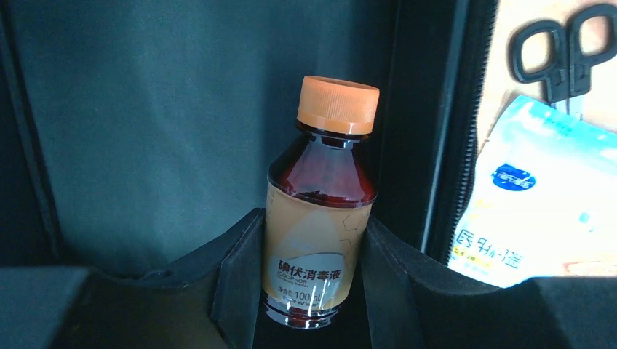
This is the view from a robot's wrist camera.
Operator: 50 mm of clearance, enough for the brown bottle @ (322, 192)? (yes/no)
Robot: yes
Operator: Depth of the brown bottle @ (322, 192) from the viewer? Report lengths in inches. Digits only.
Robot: 4.2
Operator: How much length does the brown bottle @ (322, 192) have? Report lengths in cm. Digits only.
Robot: 9.5
